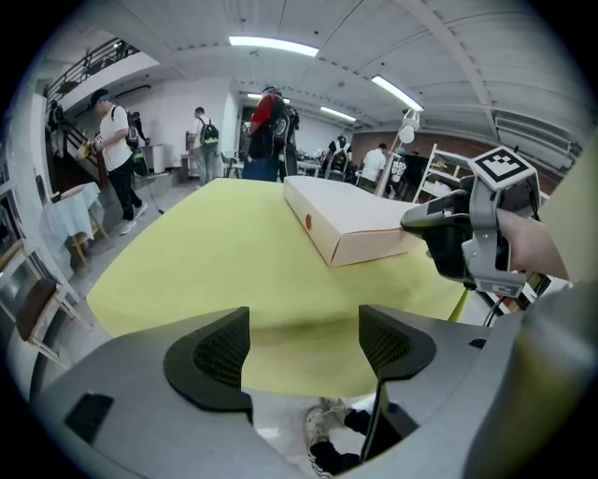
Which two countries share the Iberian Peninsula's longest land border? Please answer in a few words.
Spain and Portugal.
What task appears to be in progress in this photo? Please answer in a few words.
Handling a box with grippers.
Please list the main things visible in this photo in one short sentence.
The photo shows a pale box on a yellow table, gripper devices, a chair, shelves and several people.
the depth at the spot at x=229, y=283 (millimeters)?
The camera is 147 mm from the spot at x=229, y=283.
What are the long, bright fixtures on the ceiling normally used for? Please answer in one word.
Lighting
Work out how far the table at x=215, y=243 is from the camera's viewpoint. Report lengths in millimeters.
I'd say 198 mm.
